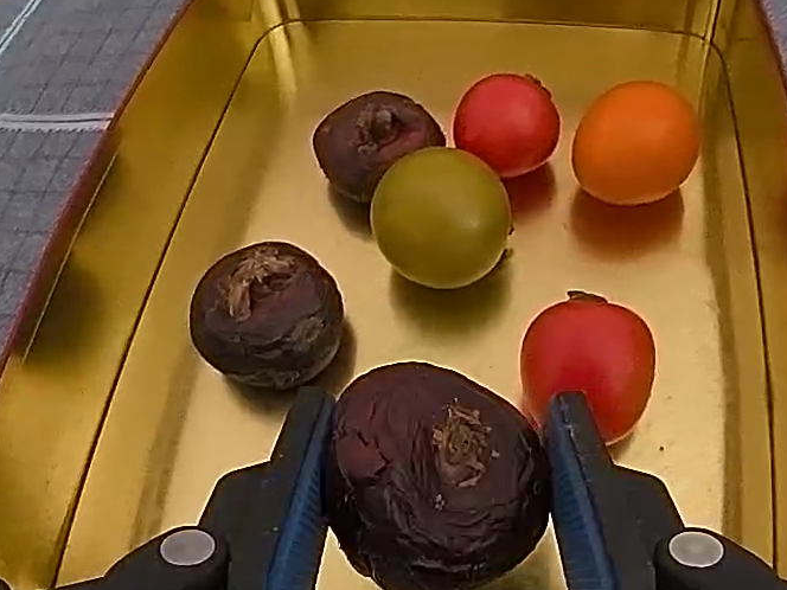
[request] So the gripper opens to 8 centimetres. Is the green fruit @ <442, 211> narrow enough for it?
(1) No
(2) Yes
[reply] (2) Yes
[request] Is the gold tray @ <107, 435> supposed to come closer to the camera or go farther from the camera to get to the dark wrinkled fruit @ <435, 467>?
(1) farther
(2) closer
[reply] (2) closer
[request] With the dark wrinkled fruit @ <435, 467> as the destination, does the green fruit @ <442, 211> travel closer to the camera or farther from the camera?
(1) closer
(2) farther
[reply] (1) closer
[request] The gold tray @ <107, 435>: which way does the green fruit @ <442, 211> have to move to get there, right or left?
(1) right
(2) left
[reply] (2) left
[request] In the wrist camera image, does the dark wrinkled fruit @ <435, 467> need to be moved right or left to be at the gold tray @ <107, 435>?
(1) left
(2) right
[reply] (1) left
